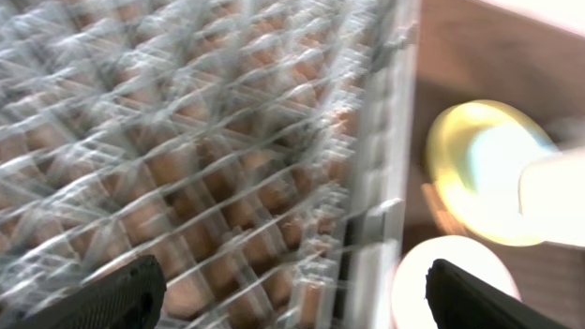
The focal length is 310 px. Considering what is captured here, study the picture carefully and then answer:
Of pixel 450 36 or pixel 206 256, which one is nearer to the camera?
pixel 206 256

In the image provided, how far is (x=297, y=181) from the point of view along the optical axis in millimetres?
323

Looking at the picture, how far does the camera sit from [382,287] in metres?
0.210

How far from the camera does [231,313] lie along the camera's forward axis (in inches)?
10.55

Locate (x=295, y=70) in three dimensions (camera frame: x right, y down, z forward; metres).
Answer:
(0.004, -0.113, 0.367)

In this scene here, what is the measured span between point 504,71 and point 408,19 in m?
0.278

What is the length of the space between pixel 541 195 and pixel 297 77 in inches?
10.38

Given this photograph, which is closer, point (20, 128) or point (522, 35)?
point (20, 128)

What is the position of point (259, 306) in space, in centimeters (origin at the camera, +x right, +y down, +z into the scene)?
(-3.0, 12.9, 27.5)

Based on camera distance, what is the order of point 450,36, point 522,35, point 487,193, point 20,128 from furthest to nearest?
point 522,35
point 450,36
point 487,193
point 20,128

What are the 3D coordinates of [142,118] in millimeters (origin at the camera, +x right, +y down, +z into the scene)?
(-148, -45, 299)

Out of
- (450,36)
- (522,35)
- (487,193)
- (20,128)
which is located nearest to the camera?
(20,128)

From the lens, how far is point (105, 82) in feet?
0.996

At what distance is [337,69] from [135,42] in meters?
0.232

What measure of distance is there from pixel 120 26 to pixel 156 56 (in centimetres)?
5.4

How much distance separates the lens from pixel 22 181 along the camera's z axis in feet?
0.841

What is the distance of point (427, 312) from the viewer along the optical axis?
249 mm

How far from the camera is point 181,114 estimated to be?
1.023ft

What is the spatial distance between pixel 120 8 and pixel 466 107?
43.7cm

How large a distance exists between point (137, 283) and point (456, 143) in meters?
0.381

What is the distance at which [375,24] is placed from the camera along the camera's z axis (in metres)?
0.389

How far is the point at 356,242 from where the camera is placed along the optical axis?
0.260 meters
